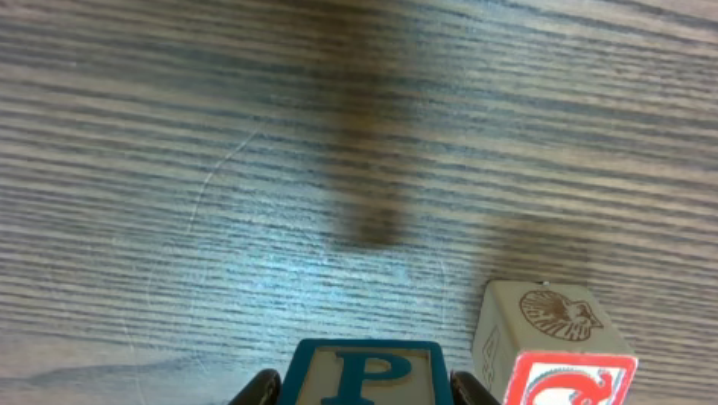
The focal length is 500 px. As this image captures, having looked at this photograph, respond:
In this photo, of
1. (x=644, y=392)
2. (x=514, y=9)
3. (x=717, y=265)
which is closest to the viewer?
(x=514, y=9)

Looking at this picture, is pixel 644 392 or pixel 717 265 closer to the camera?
pixel 717 265

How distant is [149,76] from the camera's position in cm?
11.6

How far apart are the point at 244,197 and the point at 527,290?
0.081 meters

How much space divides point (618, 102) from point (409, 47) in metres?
0.052

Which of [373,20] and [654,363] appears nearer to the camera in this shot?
[373,20]

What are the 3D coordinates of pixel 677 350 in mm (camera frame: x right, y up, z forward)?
(100, -47, 151)

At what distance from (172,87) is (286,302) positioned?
6.6cm

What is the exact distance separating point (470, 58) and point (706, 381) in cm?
13.3

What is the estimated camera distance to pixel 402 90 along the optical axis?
118 millimetres

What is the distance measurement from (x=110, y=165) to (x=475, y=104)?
0.092 metres

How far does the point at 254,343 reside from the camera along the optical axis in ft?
0.490

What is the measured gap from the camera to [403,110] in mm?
120

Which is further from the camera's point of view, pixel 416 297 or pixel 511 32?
pixel 416 297

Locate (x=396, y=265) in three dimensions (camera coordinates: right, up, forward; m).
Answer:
(0.010, -0.018, 0.138)

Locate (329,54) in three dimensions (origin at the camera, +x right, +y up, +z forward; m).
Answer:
(-0.007, 0.034, 0.114)

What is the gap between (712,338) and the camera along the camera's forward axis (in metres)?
0.149

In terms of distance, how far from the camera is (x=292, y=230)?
133mm

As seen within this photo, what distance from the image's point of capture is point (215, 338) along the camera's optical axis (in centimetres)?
14.8

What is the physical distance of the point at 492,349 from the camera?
131mm

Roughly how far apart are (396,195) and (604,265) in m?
0.064

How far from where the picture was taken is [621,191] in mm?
129

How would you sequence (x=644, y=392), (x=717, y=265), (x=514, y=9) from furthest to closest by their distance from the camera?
(x=644, y=392), (x=717, y=265), (x=514, y=9)
